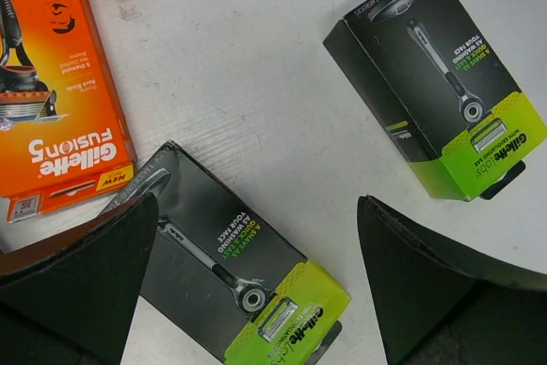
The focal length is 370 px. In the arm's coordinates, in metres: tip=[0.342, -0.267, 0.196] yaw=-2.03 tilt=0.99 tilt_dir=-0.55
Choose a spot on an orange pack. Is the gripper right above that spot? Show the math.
Orange pack: at (48, 109)
Spot straight below the gripper: (242, 199)
Gap right in the image ≈ -0.151 m
Gap up in the image ≈ 0.067 m
Image right, in the arm's axes = (cos(yaw), sin(yaw)) = (cos(-2.03), sin(-2.03)) = (-0.443, -0.896)
Image up, in the arm's axes = (-sin(yaw), cos(yaw)) = (0.896, -0.443)
Move = gap right × image right + gap up × image up = -0.151 × (-0.443, -0.896) + 0.067 × (0.896, -0.443) = (0.127, 0.106) m
Goal = tip + move = (0.342, -0.267) + (0.127, 0.106) = (0.469, -0.161) m
Distance to move = √(0.127² + 0.106²) = 0.165 m
Lined up (within 0.02 m)? 0.165 ≥ 0.02, so no
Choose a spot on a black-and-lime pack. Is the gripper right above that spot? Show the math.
Black-and-lime pack: at (410, 48)
Spot straight below the gripper: (242, 199)
Gap right in the image ≈ 0.131 m
Gap up in the image ≈ 0.121 m
Image right, in the arm's axes = (cos(yaw), sin(yaw)) = (cos(-2.03), sin(-2.03)) = (-0.443, -0.896)
Image up, in the arm's axes = (-sin(yaw), cos(yaw)) = (0.896, -0.443)
Move = gap right × image right + gap up × image up = 0.131 × (-0.443, -0.896) + 0.121 × (0.896, -0.443) = (0.050, -0.171) m
Goal = tip + move = (0.342, -0.267) + (0.050, -0.171) = (0.392, -0.438) m
Distance to move = √(0.050² + (-0.171)²) = 0.178 m
Lined up (within 0.02 m)? 0.178 ≥ 0.02, so no
